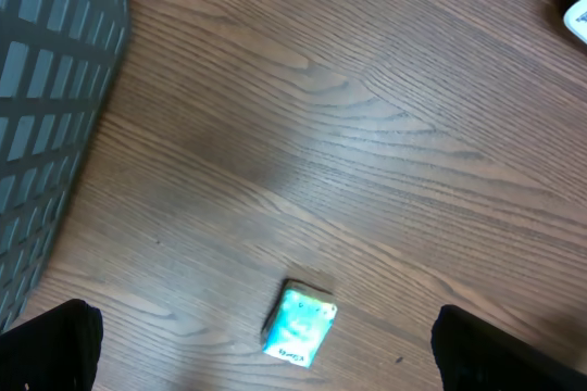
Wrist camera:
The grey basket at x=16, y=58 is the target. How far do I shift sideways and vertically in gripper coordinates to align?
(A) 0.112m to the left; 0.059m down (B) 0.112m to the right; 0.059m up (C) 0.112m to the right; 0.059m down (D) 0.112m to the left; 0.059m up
D
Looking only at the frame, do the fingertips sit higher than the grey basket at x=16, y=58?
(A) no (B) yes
A
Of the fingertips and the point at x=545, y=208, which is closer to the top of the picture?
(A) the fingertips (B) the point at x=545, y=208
B
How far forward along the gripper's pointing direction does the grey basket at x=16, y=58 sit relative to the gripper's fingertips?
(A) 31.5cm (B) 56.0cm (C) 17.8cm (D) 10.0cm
D
